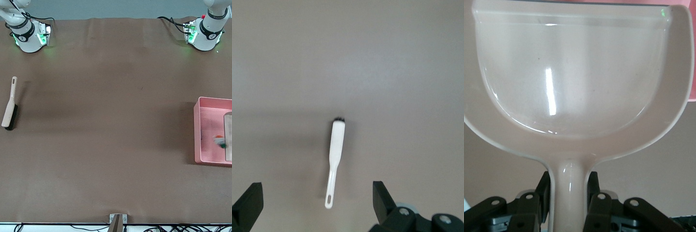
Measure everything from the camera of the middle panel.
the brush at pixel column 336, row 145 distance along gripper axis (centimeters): 42.6
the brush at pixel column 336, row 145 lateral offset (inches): right 1.4
